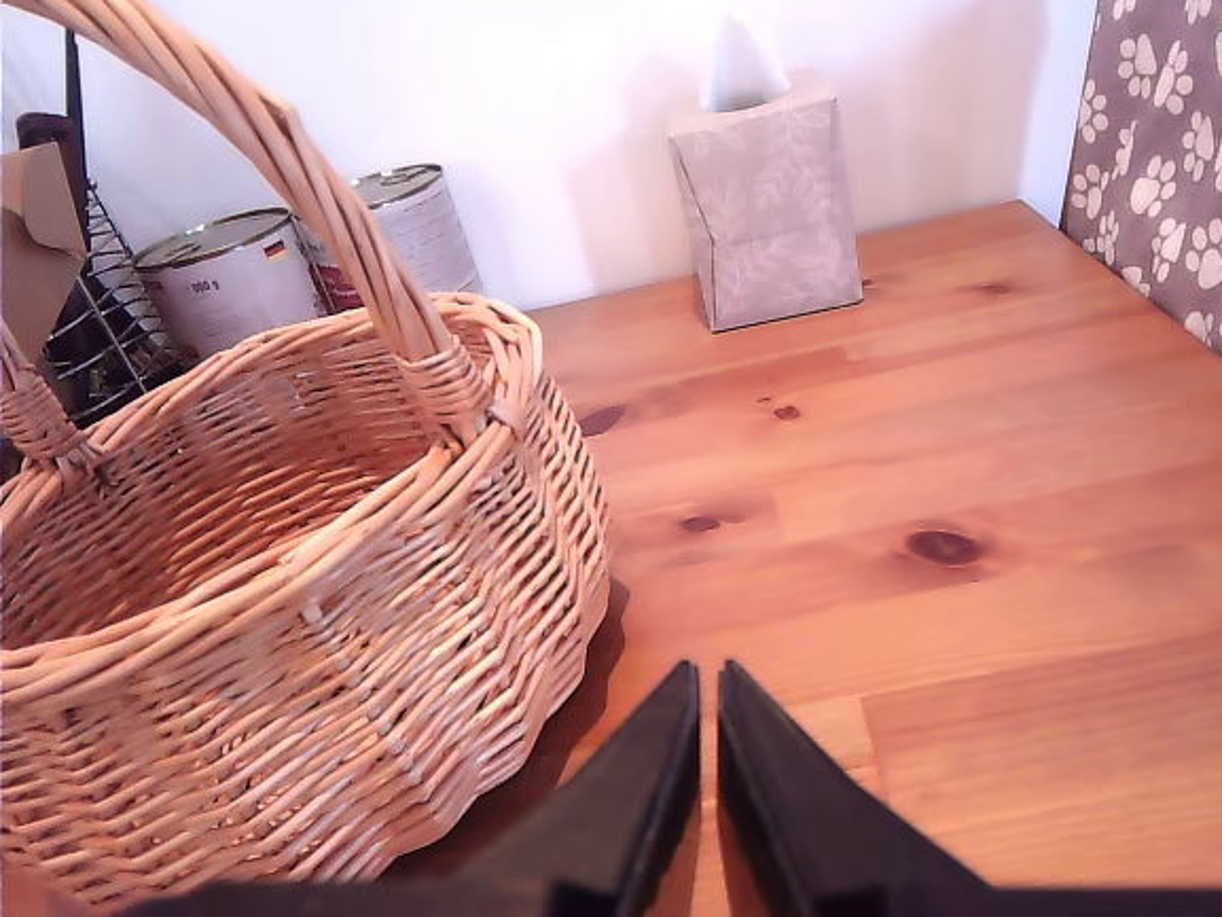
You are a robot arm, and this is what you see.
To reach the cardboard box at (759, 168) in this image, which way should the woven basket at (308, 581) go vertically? Up.
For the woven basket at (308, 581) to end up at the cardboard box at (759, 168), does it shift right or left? Right.
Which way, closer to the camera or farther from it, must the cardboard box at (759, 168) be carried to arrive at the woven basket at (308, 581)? Closer.
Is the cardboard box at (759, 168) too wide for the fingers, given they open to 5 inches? No.
